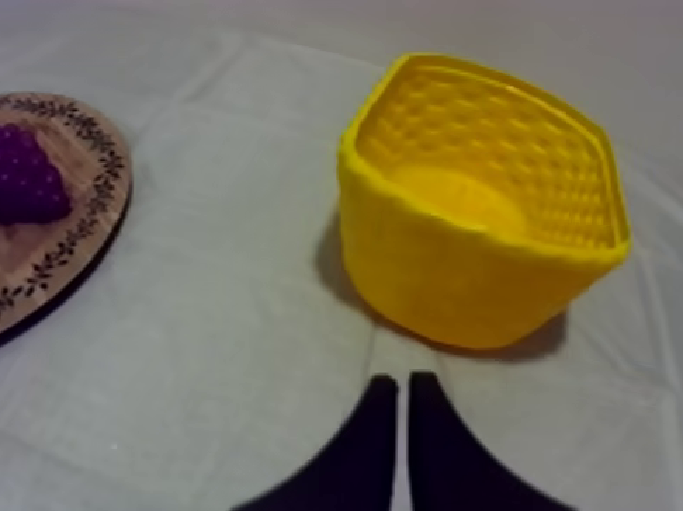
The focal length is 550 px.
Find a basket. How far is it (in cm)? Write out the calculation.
Pixel: (457, 281)
Edges: (339, 148), (609, 271)
Apparent size = sqrt((609 - 339)**2 + (271 - 148)**2) = 297 px
Actual size ~ 16.0 cm
Depth = focal length * actual size / apparent size = 550 * 16.0 / 297 = 29.6 cm
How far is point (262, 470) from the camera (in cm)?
25.5
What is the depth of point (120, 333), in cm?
28.1
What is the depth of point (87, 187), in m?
0.340
